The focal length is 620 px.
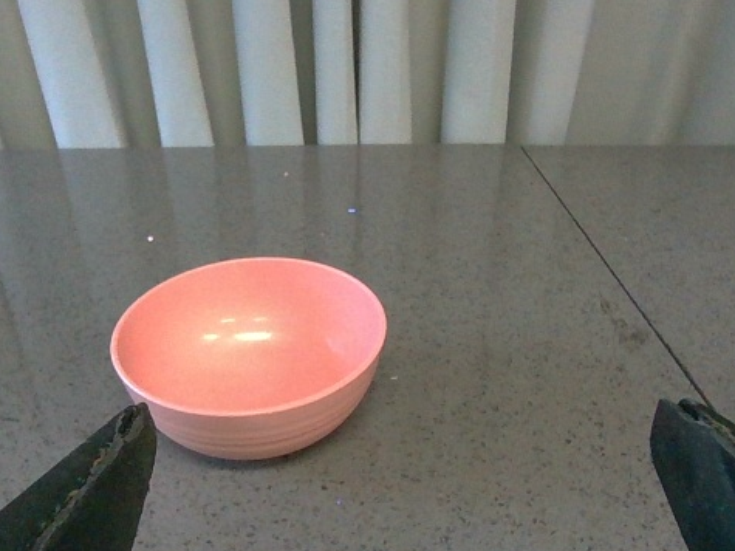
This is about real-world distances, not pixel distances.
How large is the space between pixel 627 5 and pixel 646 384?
18.78 inches

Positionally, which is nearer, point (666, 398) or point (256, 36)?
point (666, 398)

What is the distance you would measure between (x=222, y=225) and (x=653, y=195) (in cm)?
39.7

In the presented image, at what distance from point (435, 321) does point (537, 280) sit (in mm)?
94

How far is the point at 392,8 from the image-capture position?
24.23 inches

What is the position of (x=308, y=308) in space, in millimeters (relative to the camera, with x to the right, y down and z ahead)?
(-35, 20, 365)

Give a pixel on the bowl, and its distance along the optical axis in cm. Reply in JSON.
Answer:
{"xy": [249, 352], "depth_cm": 36.3}

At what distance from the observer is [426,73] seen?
26.79 inches

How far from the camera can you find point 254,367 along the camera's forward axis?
351 mm

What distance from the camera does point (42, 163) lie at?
24.82 inches

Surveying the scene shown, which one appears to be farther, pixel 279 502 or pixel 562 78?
pixel 562 78

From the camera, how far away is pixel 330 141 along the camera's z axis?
27.22 inches

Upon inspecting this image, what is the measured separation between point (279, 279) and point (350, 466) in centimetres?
12.7

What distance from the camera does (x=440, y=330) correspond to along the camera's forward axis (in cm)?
38.7

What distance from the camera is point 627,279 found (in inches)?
17.66

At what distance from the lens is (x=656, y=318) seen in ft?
1.330

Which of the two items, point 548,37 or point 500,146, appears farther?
point 500,146

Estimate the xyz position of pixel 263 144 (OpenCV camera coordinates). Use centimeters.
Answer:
(-11.7, -14.7, 68.9)
